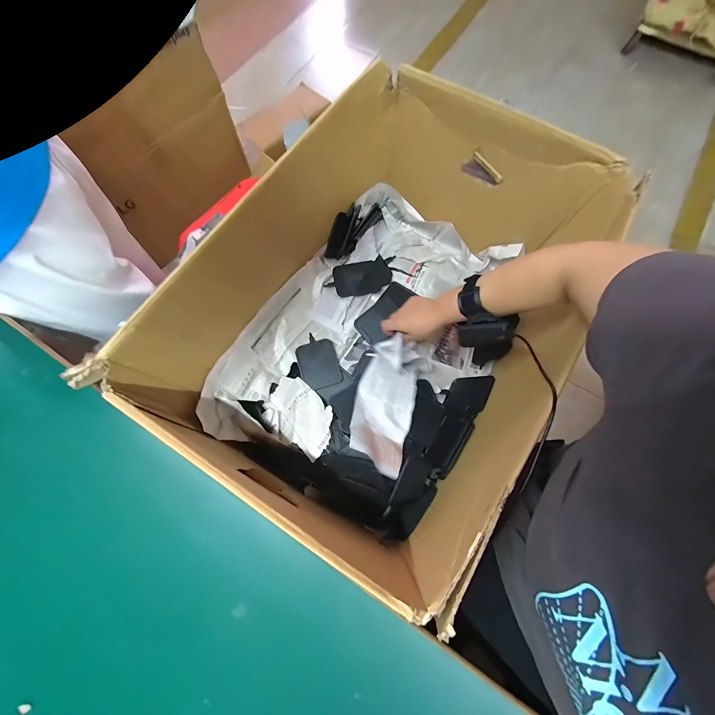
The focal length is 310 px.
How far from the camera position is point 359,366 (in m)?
0.645

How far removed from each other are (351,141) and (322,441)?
559 mm

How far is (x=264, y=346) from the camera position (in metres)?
0.630

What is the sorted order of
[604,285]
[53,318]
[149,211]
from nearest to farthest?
[604,285] < [53,318] < [149,211]

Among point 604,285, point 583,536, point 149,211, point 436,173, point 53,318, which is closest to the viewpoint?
point 583,536

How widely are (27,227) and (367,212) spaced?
0.562 metres

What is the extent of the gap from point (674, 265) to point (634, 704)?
28.8 centimetres

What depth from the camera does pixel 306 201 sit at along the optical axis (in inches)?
22.70

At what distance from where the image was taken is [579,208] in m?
0.526

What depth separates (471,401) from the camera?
58.6 cm

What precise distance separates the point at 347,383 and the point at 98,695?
0.485 meters

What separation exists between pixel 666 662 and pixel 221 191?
1.464 meters

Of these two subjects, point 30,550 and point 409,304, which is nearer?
point 30,550

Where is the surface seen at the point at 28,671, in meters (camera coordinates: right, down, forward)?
(-0.313, 0.299, 0.292)

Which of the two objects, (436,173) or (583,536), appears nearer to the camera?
(583,536)

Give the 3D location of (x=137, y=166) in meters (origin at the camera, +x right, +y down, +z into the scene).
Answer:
(-0.709, -0.614, 0.990)

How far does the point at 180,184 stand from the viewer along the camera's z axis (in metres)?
1.089

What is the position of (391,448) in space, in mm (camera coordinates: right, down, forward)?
(61, 162, 548)

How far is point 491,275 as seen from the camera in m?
0.419

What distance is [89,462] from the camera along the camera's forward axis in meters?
0.382

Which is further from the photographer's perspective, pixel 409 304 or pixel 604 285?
pixel 409 304

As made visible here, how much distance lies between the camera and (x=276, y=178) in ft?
1.575

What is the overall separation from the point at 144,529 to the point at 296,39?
246.6cm
